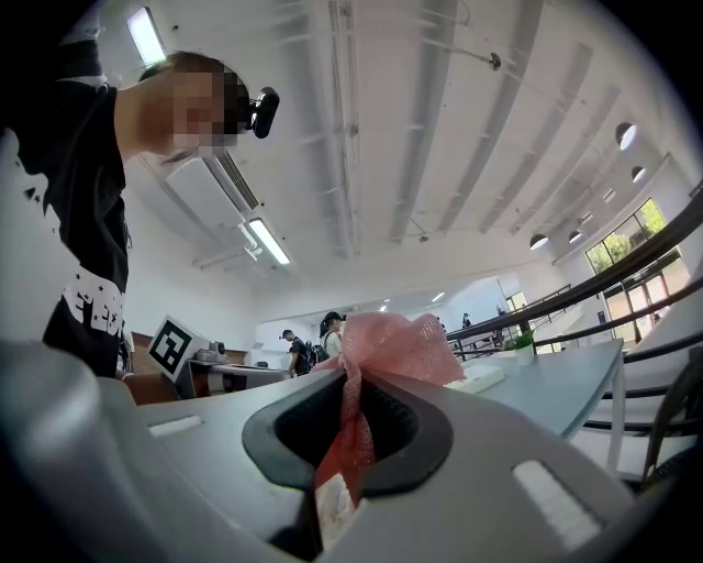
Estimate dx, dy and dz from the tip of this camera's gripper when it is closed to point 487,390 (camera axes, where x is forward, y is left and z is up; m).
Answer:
(0.413, -0.579, -0.396)

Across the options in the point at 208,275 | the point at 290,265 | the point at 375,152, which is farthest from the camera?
the point at 290,265

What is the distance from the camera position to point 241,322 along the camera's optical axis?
11.098ft

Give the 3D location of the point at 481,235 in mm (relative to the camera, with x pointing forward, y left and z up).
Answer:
(4550, -4248, 1657)

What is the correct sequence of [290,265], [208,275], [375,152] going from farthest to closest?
[290,265] > [208,275] > [375,152]

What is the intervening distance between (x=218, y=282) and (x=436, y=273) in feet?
17.172

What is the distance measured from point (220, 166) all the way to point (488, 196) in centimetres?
539.4

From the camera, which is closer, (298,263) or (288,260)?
(288,260)

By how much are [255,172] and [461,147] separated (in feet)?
11.640

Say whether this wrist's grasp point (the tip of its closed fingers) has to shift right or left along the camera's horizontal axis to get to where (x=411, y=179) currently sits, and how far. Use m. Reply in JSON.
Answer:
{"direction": "right", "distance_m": 1.113}

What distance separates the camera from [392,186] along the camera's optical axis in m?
2.829

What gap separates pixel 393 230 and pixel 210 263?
407.2 centimetres

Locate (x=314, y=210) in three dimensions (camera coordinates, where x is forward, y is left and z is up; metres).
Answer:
(2.845, 0.711, 1.386)

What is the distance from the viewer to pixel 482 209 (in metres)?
3.719

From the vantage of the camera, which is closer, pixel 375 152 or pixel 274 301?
pixel 375 152

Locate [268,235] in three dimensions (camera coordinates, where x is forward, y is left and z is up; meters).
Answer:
(2.297, 1.289, 0.760)

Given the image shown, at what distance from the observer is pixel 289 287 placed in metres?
4.078

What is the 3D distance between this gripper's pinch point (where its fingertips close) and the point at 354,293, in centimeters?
387.7

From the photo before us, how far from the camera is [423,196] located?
9.705 feet

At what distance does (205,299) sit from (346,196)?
3.237 metres

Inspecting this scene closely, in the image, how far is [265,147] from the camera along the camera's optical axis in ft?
5.443

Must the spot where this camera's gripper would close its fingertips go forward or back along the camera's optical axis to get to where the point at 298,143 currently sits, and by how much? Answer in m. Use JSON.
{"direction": "forward", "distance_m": 1.630}

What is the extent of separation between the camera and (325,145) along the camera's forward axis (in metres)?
1.861

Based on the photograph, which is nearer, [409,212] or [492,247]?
[409,212]

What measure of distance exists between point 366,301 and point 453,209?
328.4 centimetres

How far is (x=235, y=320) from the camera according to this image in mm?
3236

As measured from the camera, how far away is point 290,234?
3217mm
